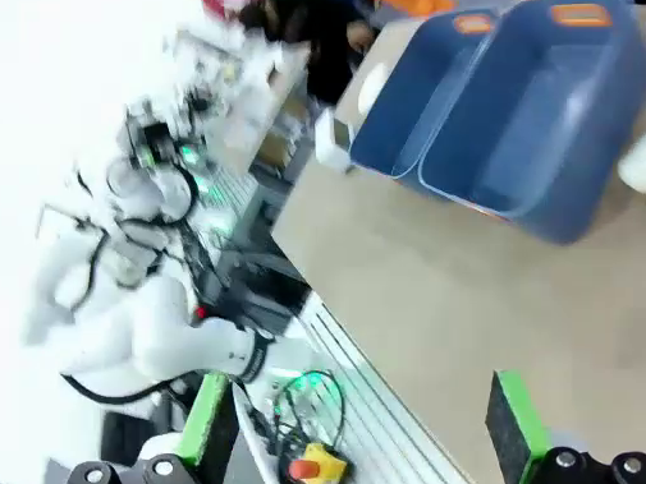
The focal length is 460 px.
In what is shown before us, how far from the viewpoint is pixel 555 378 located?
1.252 ft

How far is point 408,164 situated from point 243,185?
1.512 meters

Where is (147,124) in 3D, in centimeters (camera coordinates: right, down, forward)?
(-33.9, -22.7, 83.3)

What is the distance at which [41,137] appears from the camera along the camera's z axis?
13.065ft

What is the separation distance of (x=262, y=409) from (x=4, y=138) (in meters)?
4.351

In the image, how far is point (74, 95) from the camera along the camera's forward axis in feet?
13.204

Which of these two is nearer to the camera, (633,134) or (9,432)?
(633,134)

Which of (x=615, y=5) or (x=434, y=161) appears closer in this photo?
(x=615, y=5)

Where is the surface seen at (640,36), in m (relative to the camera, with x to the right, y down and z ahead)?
(0.315, -0.212, 0.356)

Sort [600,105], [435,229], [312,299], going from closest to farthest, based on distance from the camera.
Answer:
[600,105] → [435,229] → [312,299]

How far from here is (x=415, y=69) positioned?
0.710 metres

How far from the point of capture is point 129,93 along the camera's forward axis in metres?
4.278

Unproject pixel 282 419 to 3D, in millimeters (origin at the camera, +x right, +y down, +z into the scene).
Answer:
(-95, 396, 982)

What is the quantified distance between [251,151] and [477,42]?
1417mm

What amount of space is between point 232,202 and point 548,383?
6.263 feet

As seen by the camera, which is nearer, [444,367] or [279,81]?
[444,367]

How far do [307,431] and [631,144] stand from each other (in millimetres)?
820

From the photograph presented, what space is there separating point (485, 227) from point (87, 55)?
4.650 meters

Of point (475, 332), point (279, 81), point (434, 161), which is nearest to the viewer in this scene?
point (475, 332)

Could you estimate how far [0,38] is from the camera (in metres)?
3.478

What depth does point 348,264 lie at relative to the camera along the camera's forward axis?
777mm

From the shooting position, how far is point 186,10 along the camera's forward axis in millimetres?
4263

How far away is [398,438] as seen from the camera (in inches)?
28.47
